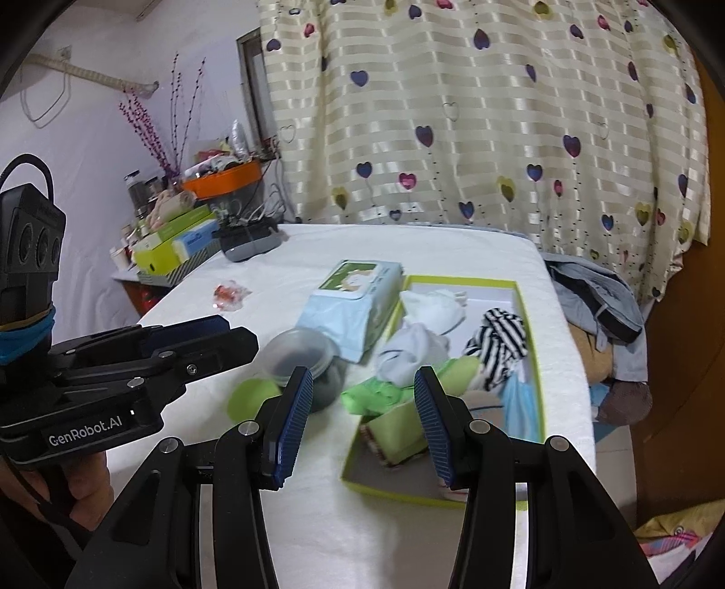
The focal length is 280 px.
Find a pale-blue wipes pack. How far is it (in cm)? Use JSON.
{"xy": [351, 307], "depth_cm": 29.5}
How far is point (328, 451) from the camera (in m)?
0.23
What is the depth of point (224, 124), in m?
0.82
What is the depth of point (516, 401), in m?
0.20
